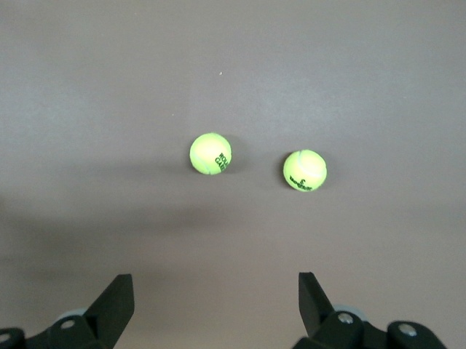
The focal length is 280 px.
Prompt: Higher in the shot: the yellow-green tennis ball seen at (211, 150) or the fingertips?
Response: The yellow-green tennis ball seen at (211, 150).

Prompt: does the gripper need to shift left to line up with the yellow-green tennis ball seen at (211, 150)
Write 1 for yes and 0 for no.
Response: 1

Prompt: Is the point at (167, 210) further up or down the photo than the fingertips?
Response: Up.

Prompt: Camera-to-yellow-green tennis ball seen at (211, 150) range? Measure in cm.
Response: 43.5 cm.

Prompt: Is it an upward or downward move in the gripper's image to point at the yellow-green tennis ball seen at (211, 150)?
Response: Up.

